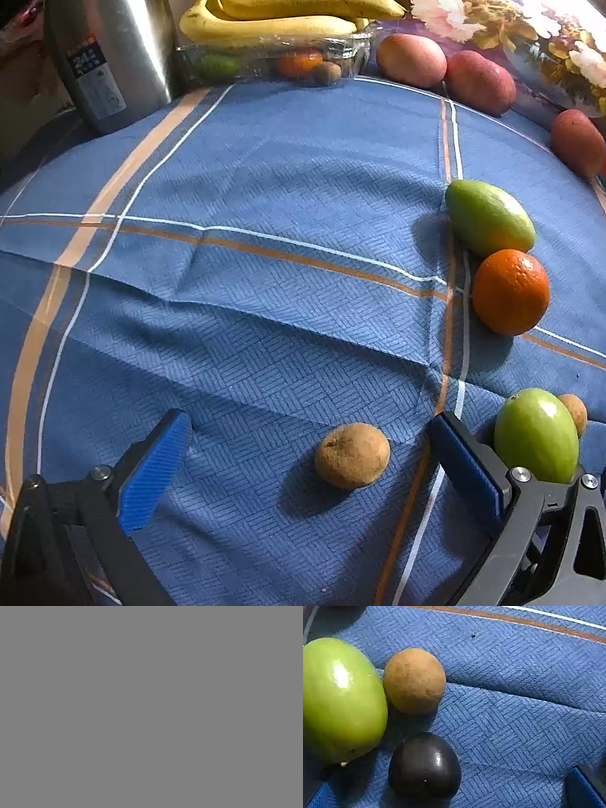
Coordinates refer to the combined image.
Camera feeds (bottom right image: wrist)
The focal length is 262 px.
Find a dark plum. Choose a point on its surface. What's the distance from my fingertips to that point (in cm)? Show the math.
Where the fingertips would meet: pixel (456, 763), depth: about 12.9 cm
Dark plum: pixel (424, 766), depth: about 9.0 cm
Ahead = object depth - fingertip depth = 9.0 - 12.9 = -3.9 cm
Right of the fingertips: about -1.2 cm
Down from the fingertips: about -1.0 cm
Distance = sqrt(ahead^2 + right^2 + down^2) = sqrt((-3.9)^2 + (-1.2)^2 + (-1.0)^2) = 4.2 cm
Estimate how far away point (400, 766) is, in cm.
9.1
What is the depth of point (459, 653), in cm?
11.7
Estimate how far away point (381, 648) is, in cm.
12.0
